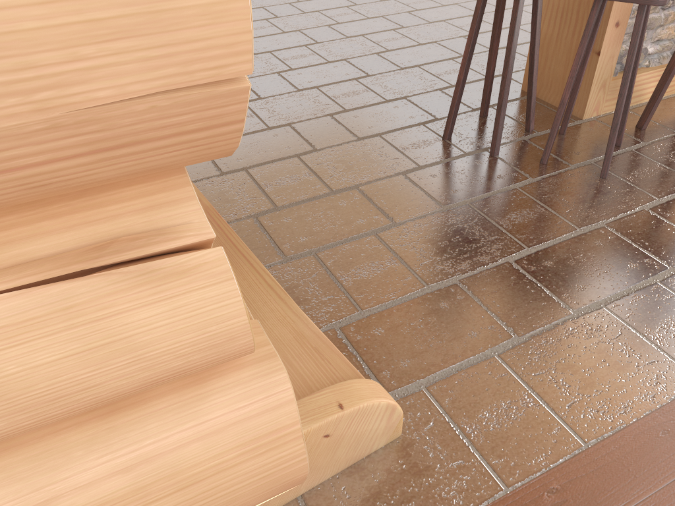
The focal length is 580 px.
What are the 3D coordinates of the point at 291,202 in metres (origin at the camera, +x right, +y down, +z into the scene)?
(-0.22, -0.24, 2.81)

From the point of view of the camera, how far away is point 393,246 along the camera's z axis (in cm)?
252

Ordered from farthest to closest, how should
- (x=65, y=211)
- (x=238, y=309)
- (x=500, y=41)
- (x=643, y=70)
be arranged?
1. (x=500, y=41)
2. (x=643, y=70)
3. (x=238, y=309)
4. (x=65, y=211)

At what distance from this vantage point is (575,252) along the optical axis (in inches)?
97.6

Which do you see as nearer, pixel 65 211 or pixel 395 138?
pixel 65 211

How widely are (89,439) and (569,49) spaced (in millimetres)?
3474

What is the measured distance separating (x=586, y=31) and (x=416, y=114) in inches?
43.9

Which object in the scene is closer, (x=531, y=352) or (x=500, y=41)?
(x=531, y=352)

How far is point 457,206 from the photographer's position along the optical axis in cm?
277

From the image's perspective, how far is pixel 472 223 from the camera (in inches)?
105

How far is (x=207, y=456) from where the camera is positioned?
2.69 feet

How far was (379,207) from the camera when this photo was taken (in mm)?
2769

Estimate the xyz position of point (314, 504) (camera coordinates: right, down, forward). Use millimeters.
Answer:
(-64, 688, 1598)

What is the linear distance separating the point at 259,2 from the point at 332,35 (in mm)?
1277

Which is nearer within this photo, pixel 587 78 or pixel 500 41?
pixel 587 78

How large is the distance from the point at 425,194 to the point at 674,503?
5.46ft

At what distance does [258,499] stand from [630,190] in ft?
8.48

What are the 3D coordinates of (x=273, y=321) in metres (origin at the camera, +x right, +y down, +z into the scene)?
(-0.21, 0.22, 1.88)

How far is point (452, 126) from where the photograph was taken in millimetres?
3287

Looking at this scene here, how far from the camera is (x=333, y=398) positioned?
1.56 meters

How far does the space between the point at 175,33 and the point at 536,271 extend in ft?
7.02

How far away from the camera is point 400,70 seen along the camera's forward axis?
4187 mm

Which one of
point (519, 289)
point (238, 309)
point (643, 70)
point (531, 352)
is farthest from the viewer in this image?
point (643, 70)
